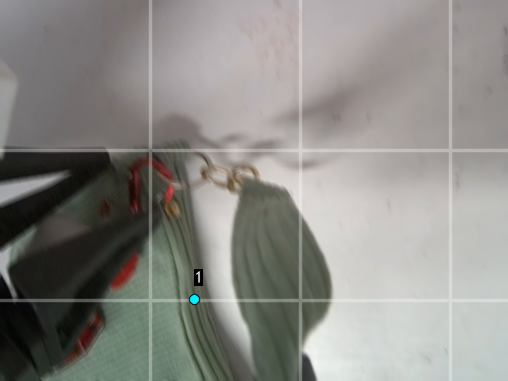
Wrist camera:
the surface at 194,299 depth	21 centimetres
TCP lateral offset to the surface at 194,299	left by 5 centimetres
